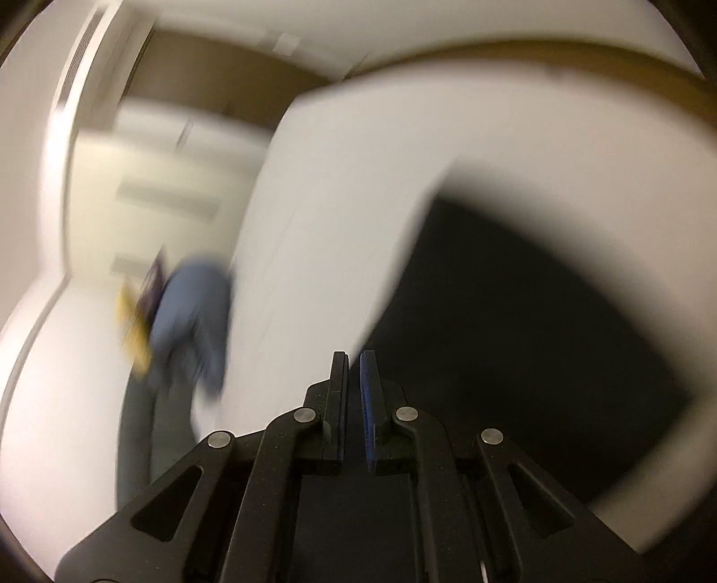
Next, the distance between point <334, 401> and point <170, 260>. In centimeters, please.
283.2 centimeters.
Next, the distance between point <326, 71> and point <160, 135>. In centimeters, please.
165.4 centimeters.
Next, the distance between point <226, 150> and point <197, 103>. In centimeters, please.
59.3 centimeters.
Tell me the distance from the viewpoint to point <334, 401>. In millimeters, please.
83 millimeters.
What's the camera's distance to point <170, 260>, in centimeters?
227.6 centimeters.
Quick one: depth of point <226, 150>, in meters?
2.186 meters.
